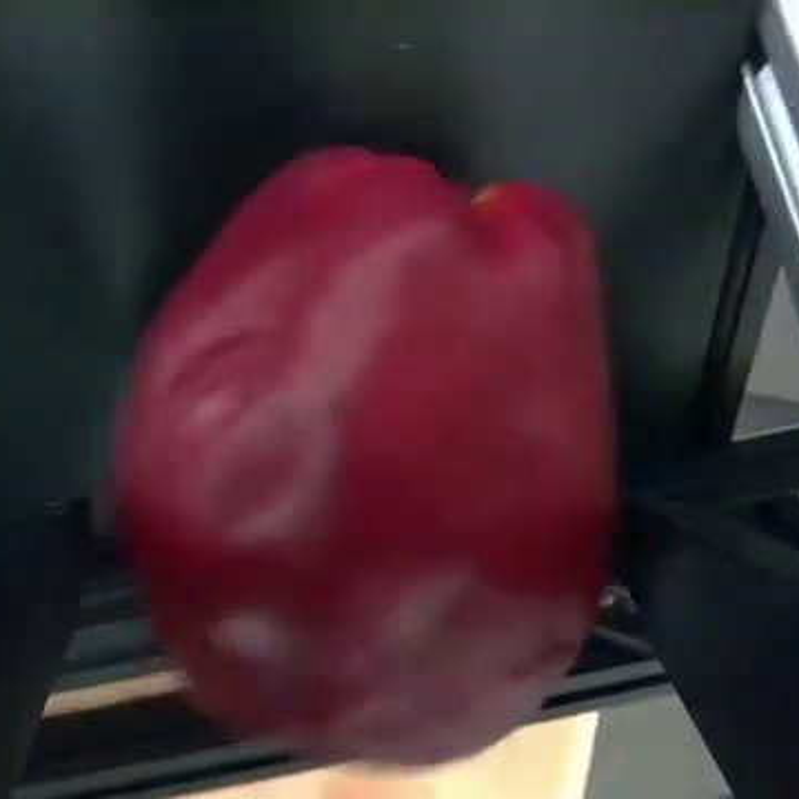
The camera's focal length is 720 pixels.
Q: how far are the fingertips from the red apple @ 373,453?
2.3 centimetres
